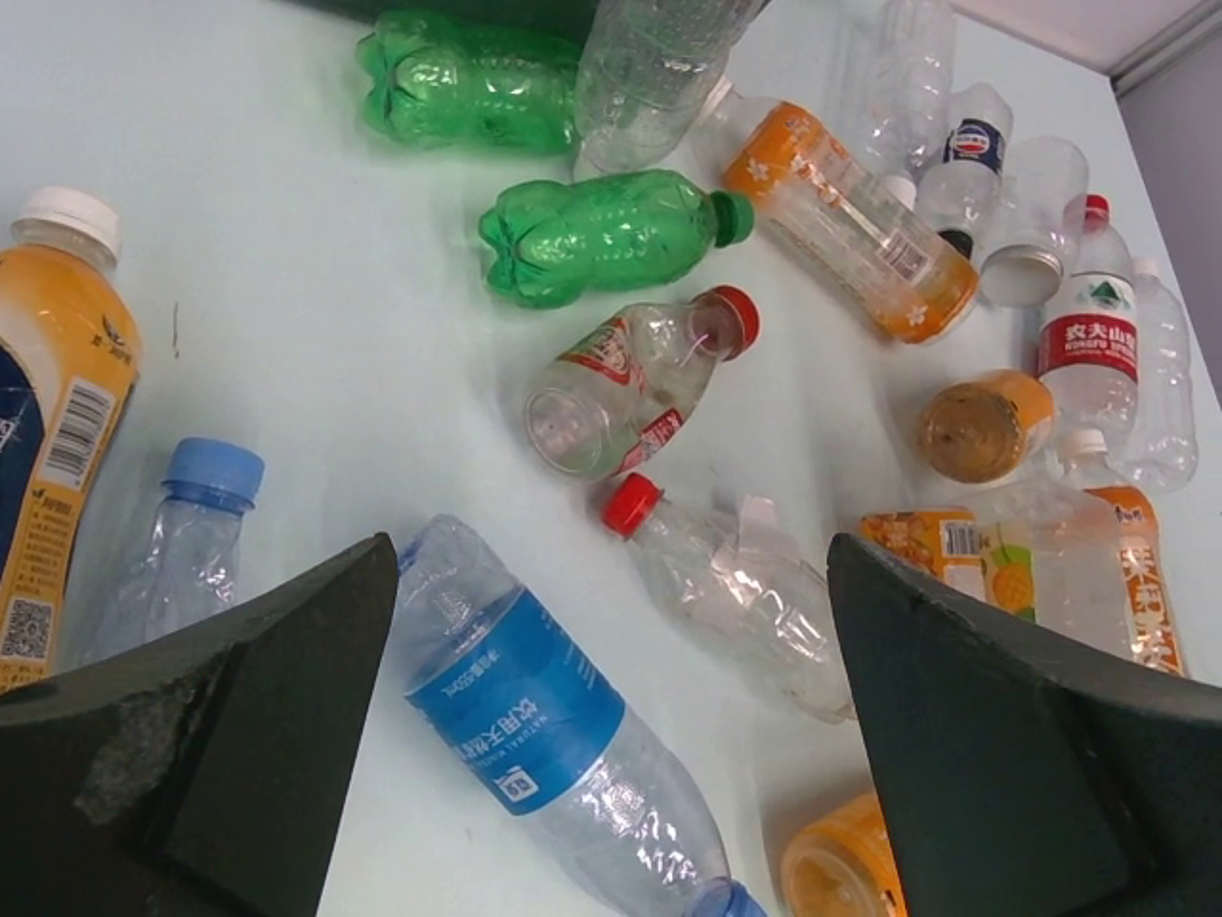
### To move the blue cap located at (205, 463) off the picture by the shortest route, should it be slid right or left?
left

### Taking image rows numbered from the bottom, is the row of the blue cap located at (205, 463) minus the row of the orange bottle located at (770, 148) negative or positive?
negative

### If a flash went off at the camera, which object would its light reach last, the blue cap located at (205, 463) or the orange bottle located at (770, 148)?
the orange bottle

### Suppose an object were set at the exact midpoint of the orange bottle located at (770, 148) and the blue cap located at (205, 463). Would it show up right of the orange bottle located at (770, 148) in the image?
no

### If the camera were focused on the blue cap located at (205, 463), would switching to the orange bottle located at (770, 148) mean focusing nearer?
no

